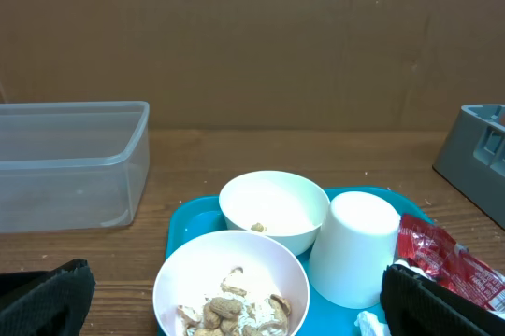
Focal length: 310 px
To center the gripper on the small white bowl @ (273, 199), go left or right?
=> right
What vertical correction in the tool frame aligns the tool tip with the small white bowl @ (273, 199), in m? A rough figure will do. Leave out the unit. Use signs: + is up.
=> -0.13
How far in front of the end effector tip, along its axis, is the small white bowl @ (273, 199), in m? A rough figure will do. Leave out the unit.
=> 0.25
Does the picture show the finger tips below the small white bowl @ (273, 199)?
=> yes
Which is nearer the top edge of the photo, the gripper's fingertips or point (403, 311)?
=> the gripper's fingertips
